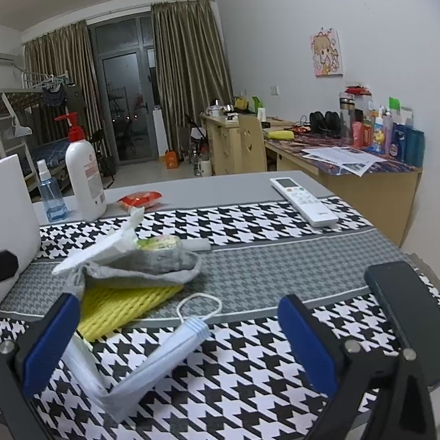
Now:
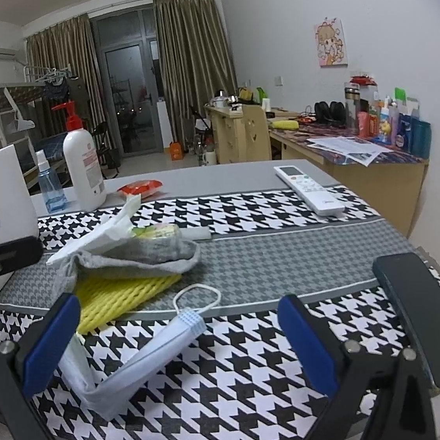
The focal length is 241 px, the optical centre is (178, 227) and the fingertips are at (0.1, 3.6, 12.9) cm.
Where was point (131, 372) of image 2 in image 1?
[142, 376]
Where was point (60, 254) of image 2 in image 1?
[66, 264]
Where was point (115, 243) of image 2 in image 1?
[121, 255]
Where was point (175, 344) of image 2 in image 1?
[182, 349]
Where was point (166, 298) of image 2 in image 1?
[169, 306]
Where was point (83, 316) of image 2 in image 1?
[91, 324]
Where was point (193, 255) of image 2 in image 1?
[194, 265]
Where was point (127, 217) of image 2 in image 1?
[132, 229]
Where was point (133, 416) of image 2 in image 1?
[143, 418]
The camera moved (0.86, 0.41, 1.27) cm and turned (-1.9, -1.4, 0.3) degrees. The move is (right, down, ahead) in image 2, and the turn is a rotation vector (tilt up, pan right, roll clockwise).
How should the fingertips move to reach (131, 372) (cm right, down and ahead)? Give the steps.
In image 1: (142, 376)
Lens distortion: too large to triangulate
Estimated depth ≈ 11.4 cm
Right of the camera ≈ -2.6 cm
Down from the camera ≈ 8.0 cm
From the fingertips = (right, down, depth) − fingertips = (-2.6, 8.0, 11.4) − (0.1, 3.6, 12.9) = (-2.7, 4.4, -1.5) cm
Between the fingers? no
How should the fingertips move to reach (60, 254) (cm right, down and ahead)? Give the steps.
In image 1: (66, 264)
Lens distortion: too large to triangulate
Estimated depth ≈ 23.6 cm
Right of the camera ≈ -12.8 cm
Down from the camera ≈ 3.0 cm
From the fingertips = (right, down, depth) − fingertips = (-12.8, 3.0, 23.6) − (0.1, 3.6, 12.9) = (-12.9, -0.6, 10.7) cm
Between the fingers? no
